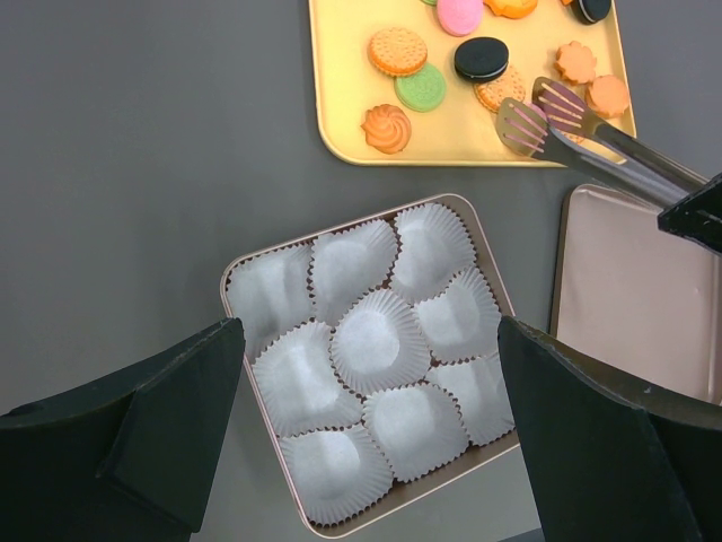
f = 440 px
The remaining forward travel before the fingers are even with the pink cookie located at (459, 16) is 0.331 m.
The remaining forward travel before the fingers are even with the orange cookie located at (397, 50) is 0.285 m.
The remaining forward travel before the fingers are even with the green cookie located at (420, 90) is 0.269 m.
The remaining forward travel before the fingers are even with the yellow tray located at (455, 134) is 0.252 m.
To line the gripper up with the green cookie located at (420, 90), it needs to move 0.041 m right.
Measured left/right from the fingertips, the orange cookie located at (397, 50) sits 0.021 m right.
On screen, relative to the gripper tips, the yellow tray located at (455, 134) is higher.
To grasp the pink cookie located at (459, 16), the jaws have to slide right.
